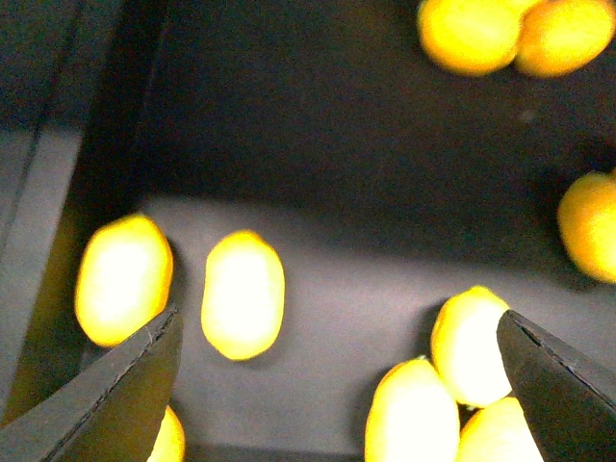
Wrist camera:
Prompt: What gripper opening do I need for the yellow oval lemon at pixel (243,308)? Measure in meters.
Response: About 0.052 m, judging by the image.

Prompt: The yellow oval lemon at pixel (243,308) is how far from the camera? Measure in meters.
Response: I'd estimate 0.237 m.

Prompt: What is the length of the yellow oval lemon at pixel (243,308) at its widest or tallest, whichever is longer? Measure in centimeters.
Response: About 8.7 cm, I think.

